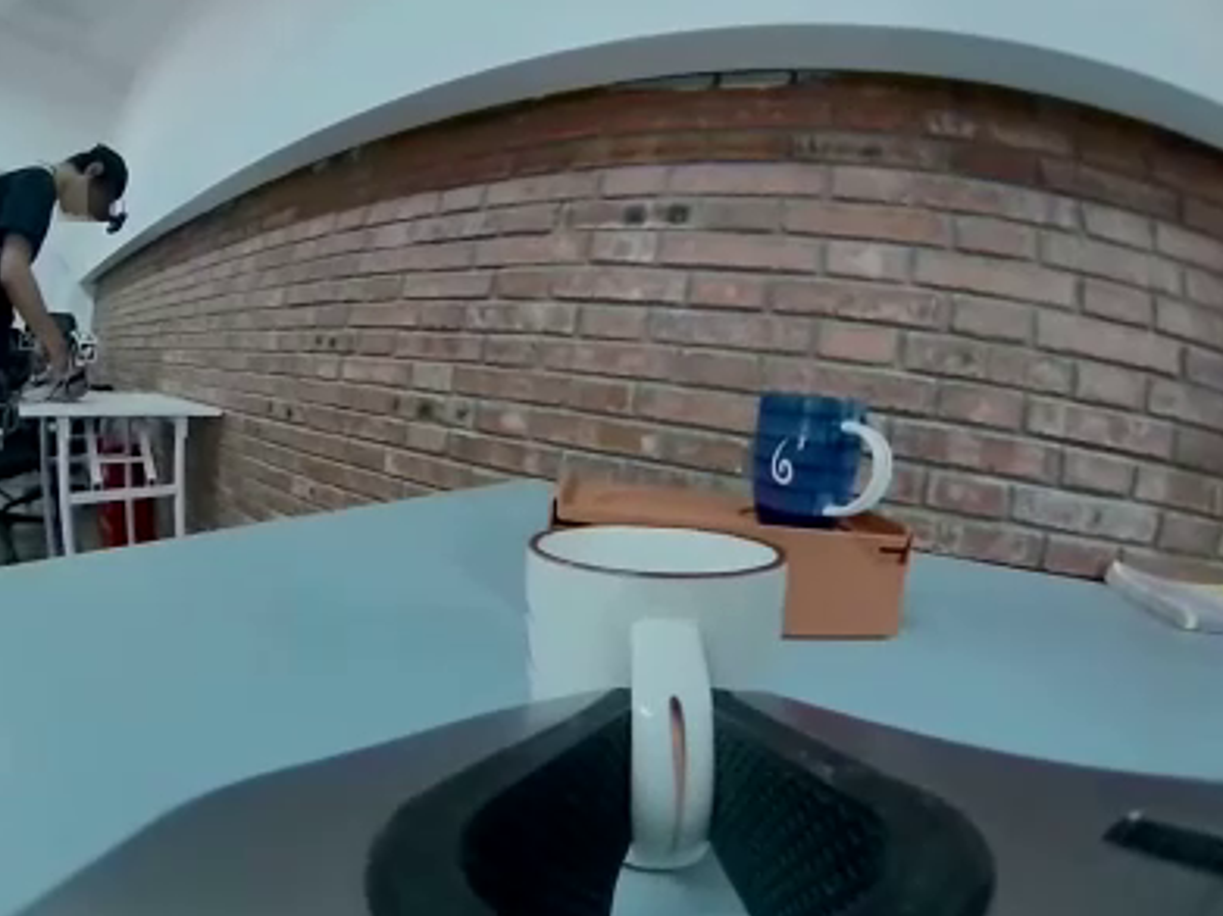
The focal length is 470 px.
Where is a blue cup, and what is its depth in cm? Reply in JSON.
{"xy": [811, 442], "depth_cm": 28.8}
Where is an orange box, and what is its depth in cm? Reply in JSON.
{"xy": [846, 573], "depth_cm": 29.1}
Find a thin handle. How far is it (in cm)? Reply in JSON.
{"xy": [880, 448], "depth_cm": 26.3}
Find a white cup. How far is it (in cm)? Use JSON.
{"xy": [664, 614], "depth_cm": 11.1}
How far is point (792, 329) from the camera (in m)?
0.616
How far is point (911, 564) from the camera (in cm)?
51.1
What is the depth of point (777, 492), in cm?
30.4
